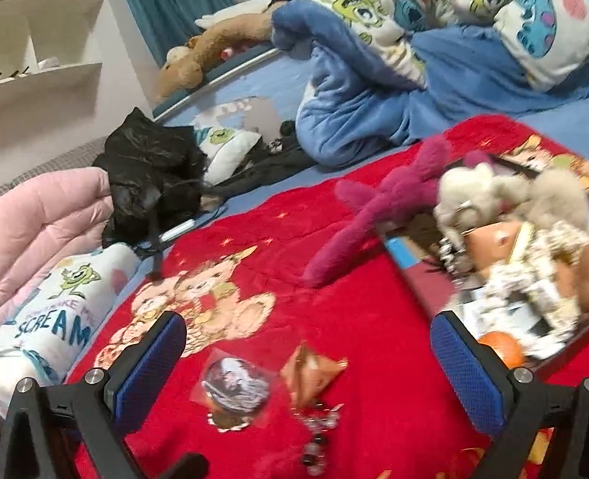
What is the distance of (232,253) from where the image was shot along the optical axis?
56.8 centimetres

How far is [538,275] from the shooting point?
137mm

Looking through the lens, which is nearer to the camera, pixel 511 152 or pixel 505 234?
pixel 505 234

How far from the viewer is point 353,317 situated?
0.280 metres

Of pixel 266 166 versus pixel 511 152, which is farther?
pixel 266 166

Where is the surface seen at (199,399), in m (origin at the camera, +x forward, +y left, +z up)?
(0.259, 0.100, -0.166)

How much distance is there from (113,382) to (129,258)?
2.664 feet

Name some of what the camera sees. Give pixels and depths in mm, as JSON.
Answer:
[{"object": "badge", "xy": [236, 388], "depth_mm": 224}]

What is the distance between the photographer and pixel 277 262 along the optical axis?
45.8 cm

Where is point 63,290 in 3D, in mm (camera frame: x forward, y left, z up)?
(573, 602, -138)

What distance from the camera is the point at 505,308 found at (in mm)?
152

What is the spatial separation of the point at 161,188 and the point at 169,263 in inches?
15.18

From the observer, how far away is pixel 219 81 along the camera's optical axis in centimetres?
115.7

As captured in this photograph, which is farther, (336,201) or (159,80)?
(159,80)

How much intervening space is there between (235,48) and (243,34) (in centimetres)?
9.9

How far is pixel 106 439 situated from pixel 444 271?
28.7 cm

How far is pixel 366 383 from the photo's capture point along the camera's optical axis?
0.677 ft

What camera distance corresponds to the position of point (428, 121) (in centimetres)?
63.8
